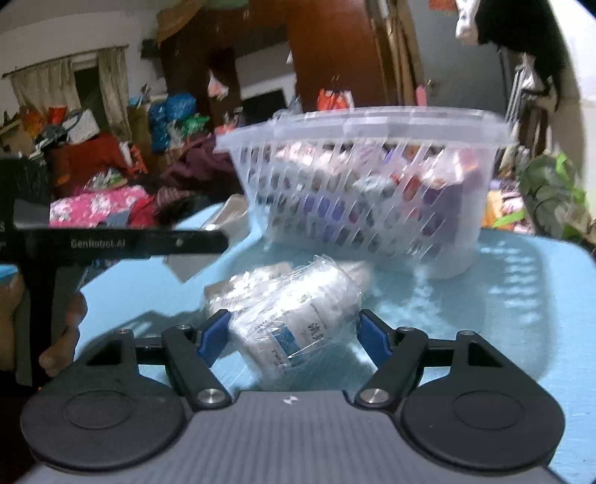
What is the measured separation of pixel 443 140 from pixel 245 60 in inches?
142.10

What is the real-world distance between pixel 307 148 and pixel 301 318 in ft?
0.48

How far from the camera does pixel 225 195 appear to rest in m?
1.00

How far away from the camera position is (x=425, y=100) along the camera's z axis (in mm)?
2049

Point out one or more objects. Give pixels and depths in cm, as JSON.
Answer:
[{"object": "blue table", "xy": [484, 317], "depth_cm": 16.8}, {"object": "basket", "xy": [365, 194], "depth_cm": 21.0}, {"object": "plastic-wrapped white pack", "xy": [298, 317], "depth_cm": 12.0}]

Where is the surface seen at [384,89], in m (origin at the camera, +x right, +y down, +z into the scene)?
(0.724, -1.307, 1.923)

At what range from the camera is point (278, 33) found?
2.16 m

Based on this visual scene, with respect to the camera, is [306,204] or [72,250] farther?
[306,204]

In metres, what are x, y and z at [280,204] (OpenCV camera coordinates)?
(-0.016, -0.045, 0.281)

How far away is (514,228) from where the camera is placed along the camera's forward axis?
2.061 feet

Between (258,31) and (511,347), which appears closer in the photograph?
(511,347)

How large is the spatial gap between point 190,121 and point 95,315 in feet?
10.16

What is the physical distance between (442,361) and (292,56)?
2.75 meters

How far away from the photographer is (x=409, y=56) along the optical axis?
1.96 metres

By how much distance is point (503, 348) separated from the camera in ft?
0.46

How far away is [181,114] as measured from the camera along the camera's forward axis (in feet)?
8.96

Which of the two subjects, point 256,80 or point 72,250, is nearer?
point 72,250

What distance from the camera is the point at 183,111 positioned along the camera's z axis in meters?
2.74
